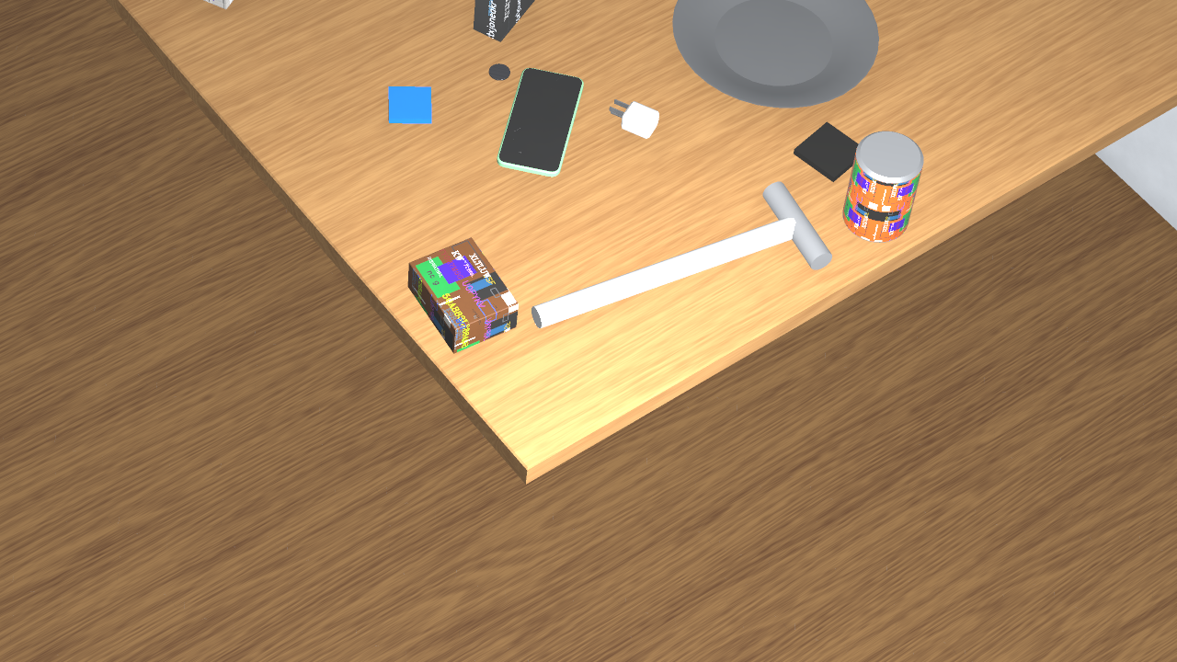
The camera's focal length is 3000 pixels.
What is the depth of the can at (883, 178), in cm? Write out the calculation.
Real span ≈ 12.4 cm
Endpoints: (869, 240), (895, 133)
Span in the image = √((895 − 869)² + (240 − 133)²) = 110 px
Distance = focal length × real span ÷ span in the image = 3000 × 12.4 ÷ 110 = 338.2 cm
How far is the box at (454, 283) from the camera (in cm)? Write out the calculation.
Real span ≈ 11.1 cm
Endpoints: (434, 253), (491, 337)
Span in the image = √((491 − 434)² + (337 − 253)²) = 102 px
Distance = focal length × real span ÷ span in the image = 3000 × 11.1 ÷ 102 = 326.5 cm
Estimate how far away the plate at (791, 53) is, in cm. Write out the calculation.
Real span ≈ 22.6 cm
Endpoints: (681, 53), (876, 53)
Span in the image = 876 − 681 = 195 px
Distance = focal length × real span ÷ span in the image = 3000 × 22.6 ÷ 195 = 347.7 cm
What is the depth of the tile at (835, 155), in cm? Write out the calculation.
Real span ≈ 5.8 cm
Endpoints: (809, 137), (850, 166)
Span in the image = √((850 − 809)² + (166 − 137)²) = 50 px
Distance = focal length × real span ÷ span in the image = 3000 × 5.8 ÷ 50 = 348.0 cm
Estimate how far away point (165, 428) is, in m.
4.196
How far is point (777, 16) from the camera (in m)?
3.500
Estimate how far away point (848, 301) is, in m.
4.426
